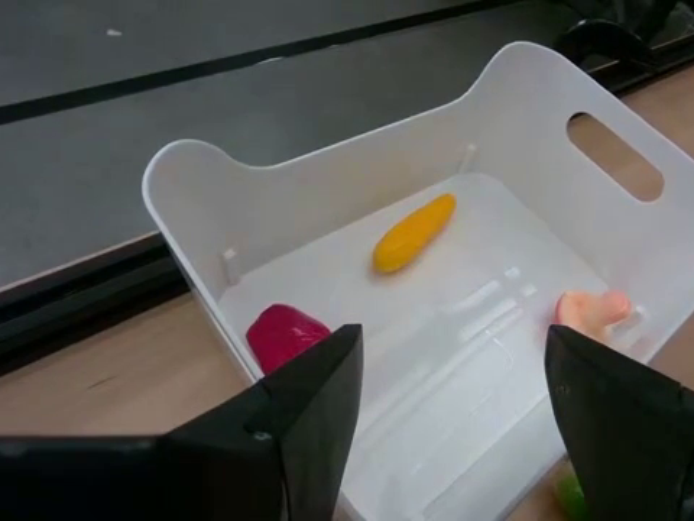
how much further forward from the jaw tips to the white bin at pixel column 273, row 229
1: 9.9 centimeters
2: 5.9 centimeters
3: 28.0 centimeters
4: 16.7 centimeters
1: 9.9 centimeters

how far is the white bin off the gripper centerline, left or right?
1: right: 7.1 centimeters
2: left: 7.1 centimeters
2: left: 7.1 centimeters

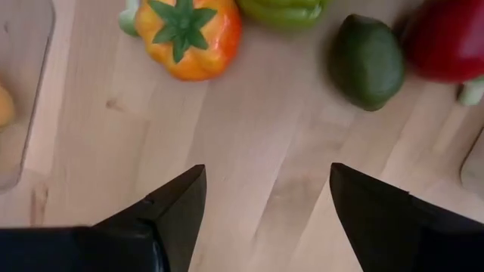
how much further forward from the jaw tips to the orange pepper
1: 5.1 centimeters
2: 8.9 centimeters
2: 8.9 centimeters

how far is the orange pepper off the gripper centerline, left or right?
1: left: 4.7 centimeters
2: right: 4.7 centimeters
1: left: 4.7 centimeters

